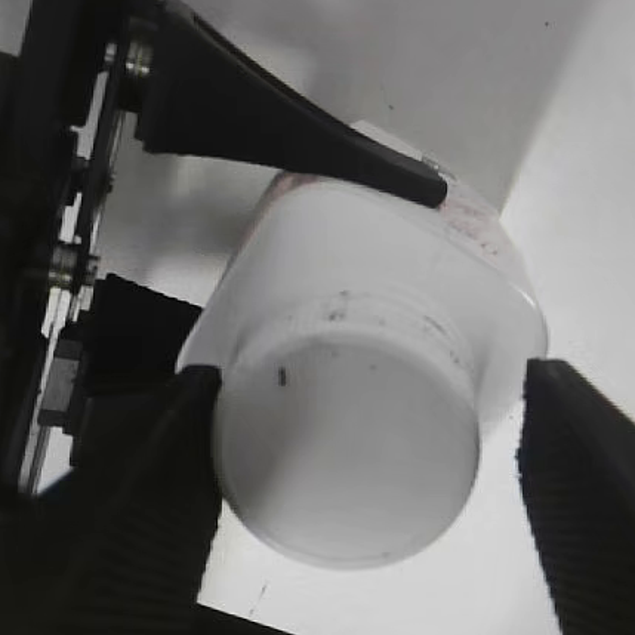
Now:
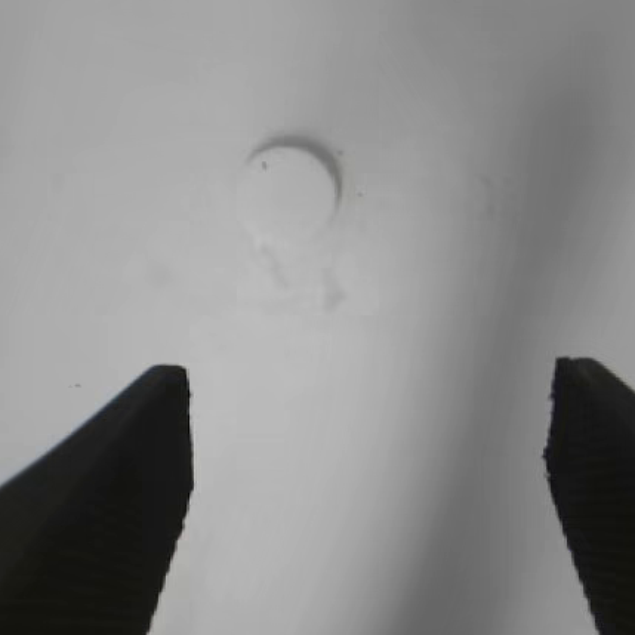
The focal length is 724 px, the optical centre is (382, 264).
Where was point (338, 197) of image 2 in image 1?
out of view
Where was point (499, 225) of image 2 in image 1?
out of view
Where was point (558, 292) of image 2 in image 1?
out of view
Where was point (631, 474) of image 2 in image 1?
on the gripper
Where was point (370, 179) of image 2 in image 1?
out of view
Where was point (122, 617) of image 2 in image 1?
on the gripper
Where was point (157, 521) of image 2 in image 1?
on the gripper
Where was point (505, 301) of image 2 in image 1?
out of view
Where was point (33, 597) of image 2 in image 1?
on the gripper
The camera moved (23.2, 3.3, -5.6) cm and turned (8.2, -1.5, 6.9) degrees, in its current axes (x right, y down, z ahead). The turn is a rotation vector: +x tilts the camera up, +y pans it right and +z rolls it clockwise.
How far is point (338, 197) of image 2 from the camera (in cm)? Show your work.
In image 1: out of view, so can't triangulate
Depth ≈ 27.5 cm
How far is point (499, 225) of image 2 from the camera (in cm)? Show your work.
In image 1: out of view, so can't triangulate
Depth ≈ 27.9 cm
